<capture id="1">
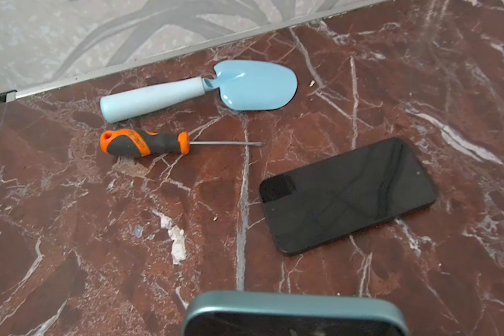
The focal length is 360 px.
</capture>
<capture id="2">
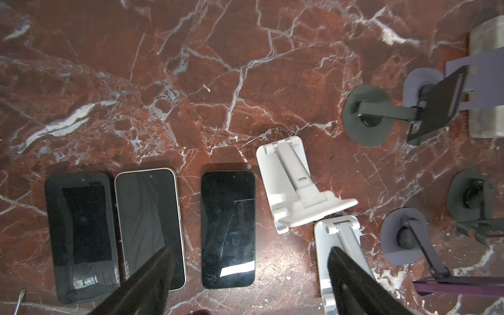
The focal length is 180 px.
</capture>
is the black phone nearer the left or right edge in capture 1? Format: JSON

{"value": "right"}

